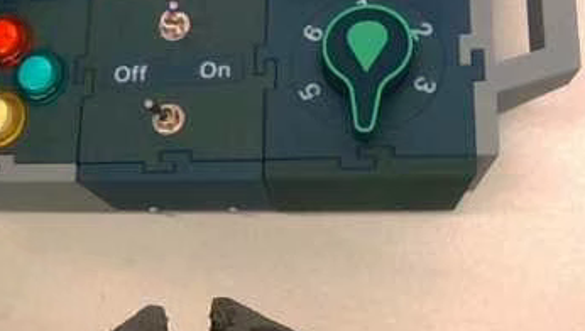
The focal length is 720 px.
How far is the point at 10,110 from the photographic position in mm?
371

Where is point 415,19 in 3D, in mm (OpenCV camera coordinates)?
(57, -71, 375)

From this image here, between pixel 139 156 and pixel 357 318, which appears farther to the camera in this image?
pixel 357 318

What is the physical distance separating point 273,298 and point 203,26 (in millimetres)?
163

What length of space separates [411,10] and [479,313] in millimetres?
170

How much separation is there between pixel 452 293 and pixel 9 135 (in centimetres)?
26.1

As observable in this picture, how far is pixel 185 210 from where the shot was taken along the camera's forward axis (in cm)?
43.7

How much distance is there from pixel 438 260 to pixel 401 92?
0.374 ft

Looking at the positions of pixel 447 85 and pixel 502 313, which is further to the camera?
pixel 502 313

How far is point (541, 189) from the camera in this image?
1.431 feet

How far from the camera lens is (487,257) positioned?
0.428 metres

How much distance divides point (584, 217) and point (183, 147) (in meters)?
0.225

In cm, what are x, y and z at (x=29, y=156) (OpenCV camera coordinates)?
(-14.2, -0.6, 37.1)

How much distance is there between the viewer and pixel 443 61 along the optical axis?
36.9cm

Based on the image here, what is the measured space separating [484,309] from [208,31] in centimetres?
21.5

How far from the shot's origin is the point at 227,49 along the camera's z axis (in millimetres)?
378

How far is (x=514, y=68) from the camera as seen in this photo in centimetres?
36.6

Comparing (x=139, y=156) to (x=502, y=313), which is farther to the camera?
(x=502, y=313)

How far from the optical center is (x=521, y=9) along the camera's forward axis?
46.4 cm

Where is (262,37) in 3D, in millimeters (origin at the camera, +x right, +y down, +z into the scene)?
(-17, -65, 378)

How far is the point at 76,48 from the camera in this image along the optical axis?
0.385m
